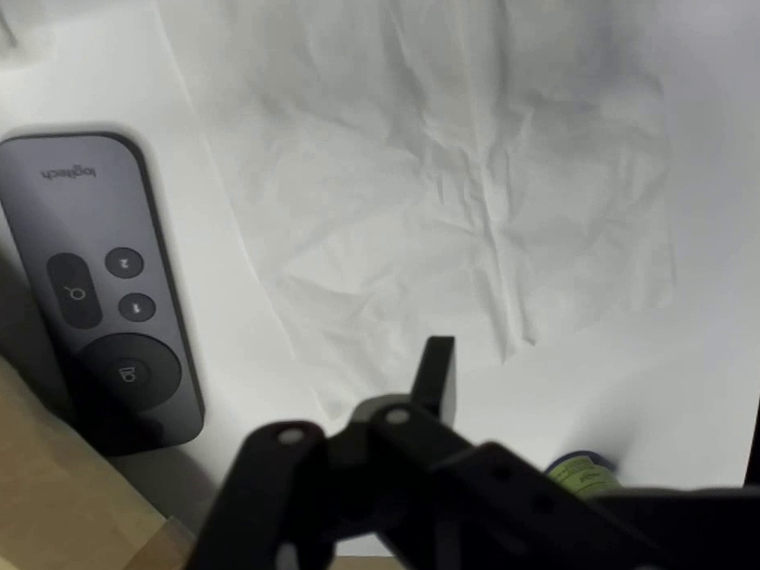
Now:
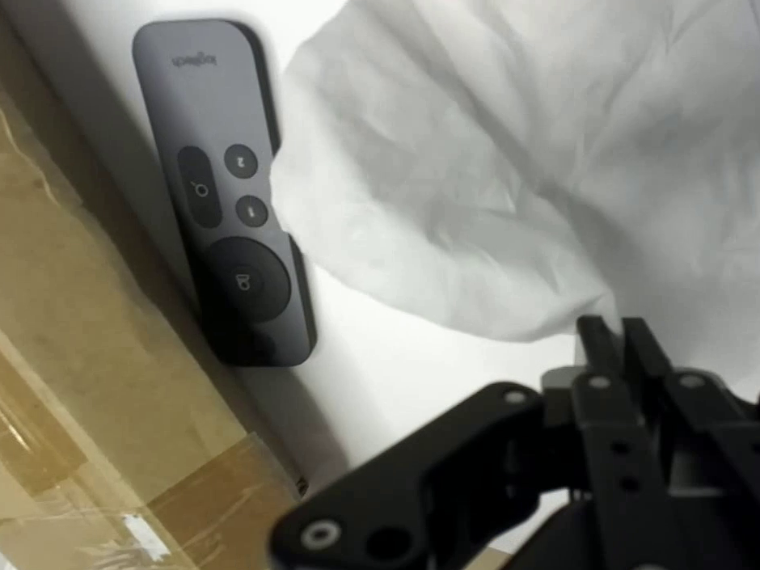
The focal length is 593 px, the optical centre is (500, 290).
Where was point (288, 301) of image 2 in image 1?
[178, 383]
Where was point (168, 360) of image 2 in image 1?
[84, 470]
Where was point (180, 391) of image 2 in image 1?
[99, 497]
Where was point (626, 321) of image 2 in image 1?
moved
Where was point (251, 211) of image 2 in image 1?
[136, 307]
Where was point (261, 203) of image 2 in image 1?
[148, 299]
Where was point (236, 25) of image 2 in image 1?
[114, 138]
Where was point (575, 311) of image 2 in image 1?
moved
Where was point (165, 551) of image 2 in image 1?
out of view
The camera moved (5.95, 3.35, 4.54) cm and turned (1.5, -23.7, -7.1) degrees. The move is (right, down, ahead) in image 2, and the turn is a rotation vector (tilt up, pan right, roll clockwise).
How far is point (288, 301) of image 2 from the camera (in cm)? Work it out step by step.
In image 1: (178, 383)
Lens distortion: small
With the camera's turn undone = (178, 383) rotated by (-1.5, 23.7, 7.1) degrees = (441, 365)
Disparity in x = 441 - 288 = 153 px
Pixels from centre = 441 - 500 = -59 px
Depth = (focal length * move right - pixels from centre * move ahead) / disparity = (593 * 5.95 - (-59) * 4.54) / 153 = (3528.35 - (-267.86)) / 153 = 3796.21 / 153 = 24.8 cm
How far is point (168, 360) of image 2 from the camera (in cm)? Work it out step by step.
In image 1: (84, 470)
Lens distortion: small
With the camera's turn undone = (84, 470) rotated by (-1.5, 23.7, 7.1) degrees = (363, 424)
Disparity in x = 363 - 168 = 195 px
Pixels from centre = 363 - 500 = -137 px
Depth = (focal length * move right - pixels from centre * move ahead) / disparity = (593 * 5.95 - (-137) * 4.54) / 195 = (3528.35 - (-621.98)) / 195 = 4150.33 / 195 = 21.3 cm
